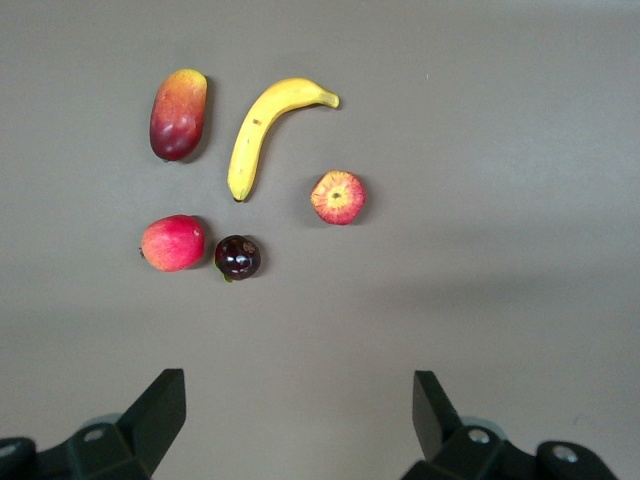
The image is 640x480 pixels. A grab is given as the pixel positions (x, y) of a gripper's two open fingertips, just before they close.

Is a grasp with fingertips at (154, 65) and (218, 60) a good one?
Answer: No

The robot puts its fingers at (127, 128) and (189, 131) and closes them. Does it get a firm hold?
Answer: No

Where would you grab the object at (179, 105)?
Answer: [[150, 109], [212, 127]]

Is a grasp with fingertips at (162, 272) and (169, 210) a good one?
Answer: Yes

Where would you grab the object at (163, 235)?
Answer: [[167, 210], [184, 275]]

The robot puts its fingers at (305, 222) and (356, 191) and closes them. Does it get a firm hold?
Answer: No

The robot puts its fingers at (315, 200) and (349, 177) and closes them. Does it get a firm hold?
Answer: No

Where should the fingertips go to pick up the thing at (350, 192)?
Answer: [[310, 216], [367, 179]]

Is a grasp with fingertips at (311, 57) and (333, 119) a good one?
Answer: No

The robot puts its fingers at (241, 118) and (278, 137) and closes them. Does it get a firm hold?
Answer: Yes

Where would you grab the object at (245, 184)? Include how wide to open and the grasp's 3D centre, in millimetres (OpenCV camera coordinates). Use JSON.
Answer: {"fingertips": [[246, 109], [276, 141]], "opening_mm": 59, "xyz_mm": [-84, -162, 526]}

